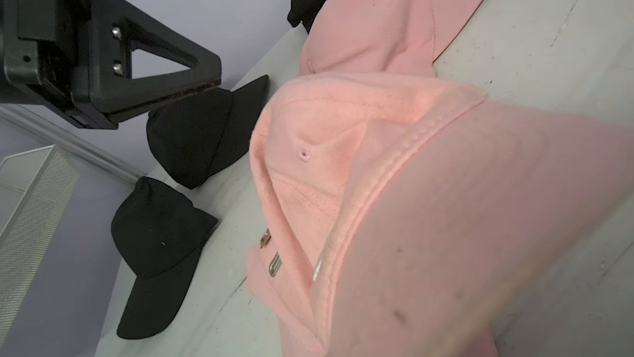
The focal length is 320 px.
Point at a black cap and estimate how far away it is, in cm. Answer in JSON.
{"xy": [160, 231], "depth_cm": 43.6}
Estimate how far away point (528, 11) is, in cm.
29.1
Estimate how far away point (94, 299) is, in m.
0.620
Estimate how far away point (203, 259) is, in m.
0.451
